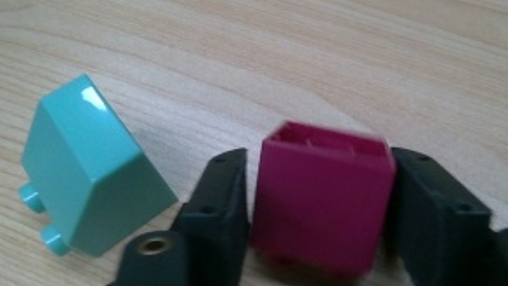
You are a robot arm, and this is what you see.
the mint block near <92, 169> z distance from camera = 0.09 m
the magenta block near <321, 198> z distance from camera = 0.08 m
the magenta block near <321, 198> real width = 0.03 m
